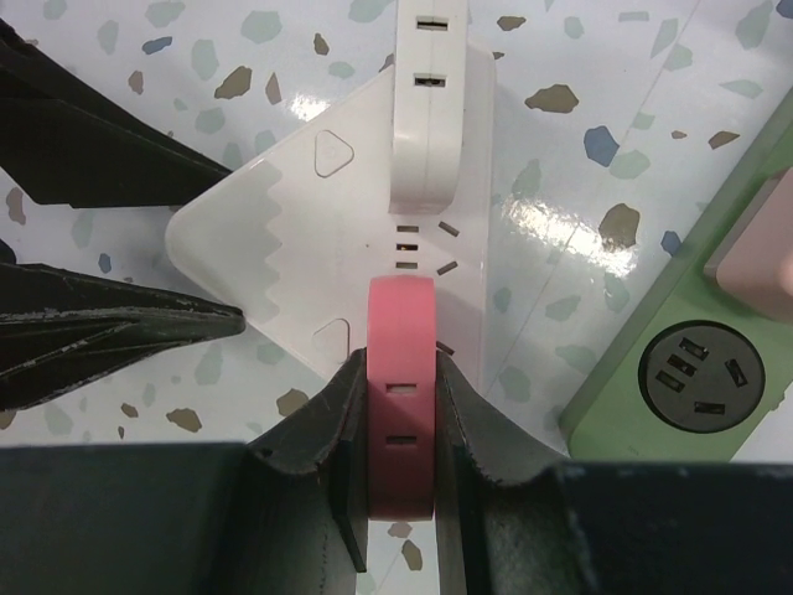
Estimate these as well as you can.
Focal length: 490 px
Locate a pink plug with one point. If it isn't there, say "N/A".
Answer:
column 402, row 396
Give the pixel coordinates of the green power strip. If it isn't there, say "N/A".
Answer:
column 694, row 360
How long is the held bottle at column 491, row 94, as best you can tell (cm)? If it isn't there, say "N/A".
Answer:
N/A
